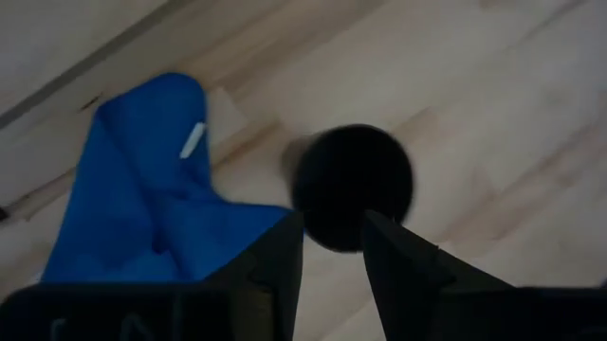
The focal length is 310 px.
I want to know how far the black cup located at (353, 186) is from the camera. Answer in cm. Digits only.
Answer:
18.9
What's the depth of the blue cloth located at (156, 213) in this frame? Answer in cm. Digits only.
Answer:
27.3
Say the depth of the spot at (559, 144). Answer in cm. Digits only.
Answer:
36.7
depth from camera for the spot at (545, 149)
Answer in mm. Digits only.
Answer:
364
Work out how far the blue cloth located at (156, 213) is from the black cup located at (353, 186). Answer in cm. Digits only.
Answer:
18.5
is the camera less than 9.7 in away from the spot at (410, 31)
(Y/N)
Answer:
N.
